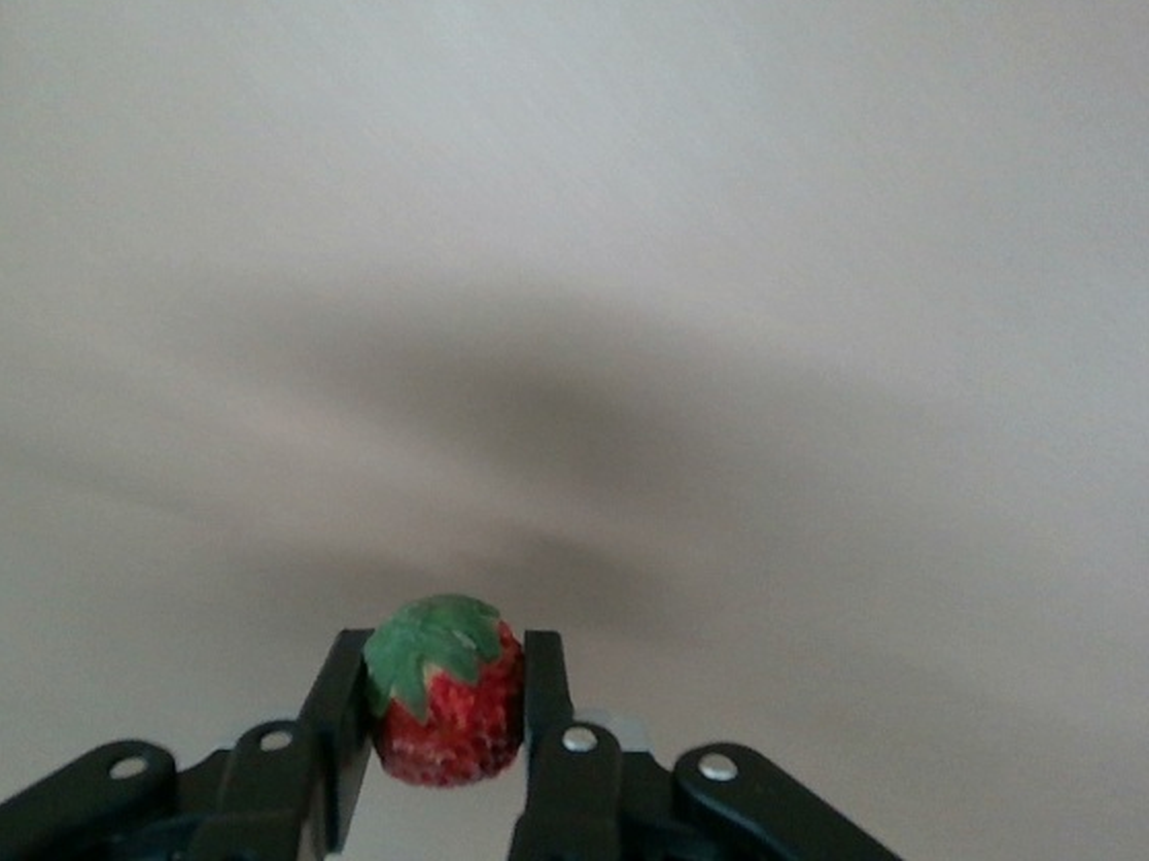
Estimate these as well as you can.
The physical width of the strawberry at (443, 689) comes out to 27 millimetres.
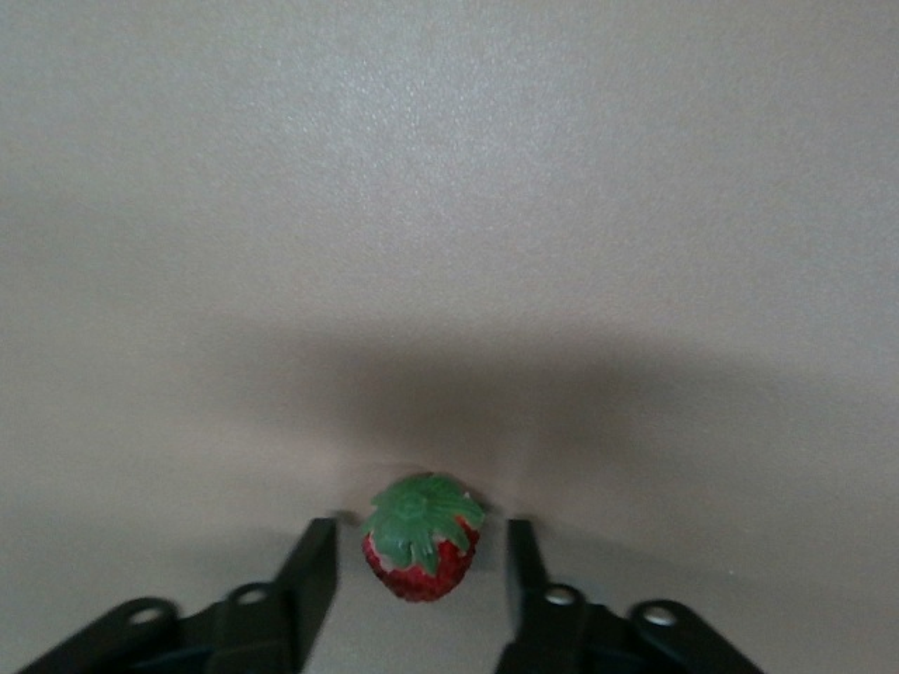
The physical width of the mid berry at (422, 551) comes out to 30 millimetres.
